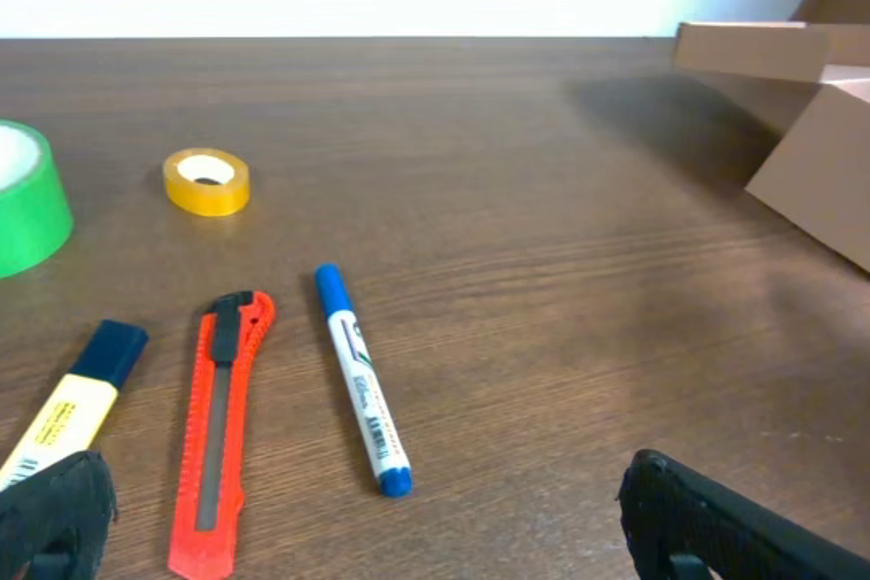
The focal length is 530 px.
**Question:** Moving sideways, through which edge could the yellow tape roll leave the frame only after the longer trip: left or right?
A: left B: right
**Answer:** B

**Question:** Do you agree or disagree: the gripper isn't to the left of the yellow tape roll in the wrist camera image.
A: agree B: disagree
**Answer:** A

